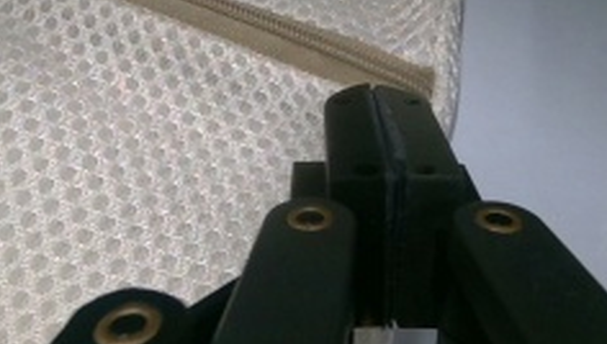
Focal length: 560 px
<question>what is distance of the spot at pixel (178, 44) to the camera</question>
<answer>4.5 inches</answer>
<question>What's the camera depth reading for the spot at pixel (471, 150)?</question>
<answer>4.6 inches</answer>
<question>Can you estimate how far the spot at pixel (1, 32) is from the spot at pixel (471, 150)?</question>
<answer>4.0 inches</answer>
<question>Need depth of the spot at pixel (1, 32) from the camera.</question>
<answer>4.7 inches</answer>
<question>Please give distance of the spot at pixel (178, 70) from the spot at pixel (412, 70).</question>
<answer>1.9 inches</answer>
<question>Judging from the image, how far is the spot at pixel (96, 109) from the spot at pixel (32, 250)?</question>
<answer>1.2 inches</answer>
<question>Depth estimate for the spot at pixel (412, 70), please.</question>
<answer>4.6 inches</answer>
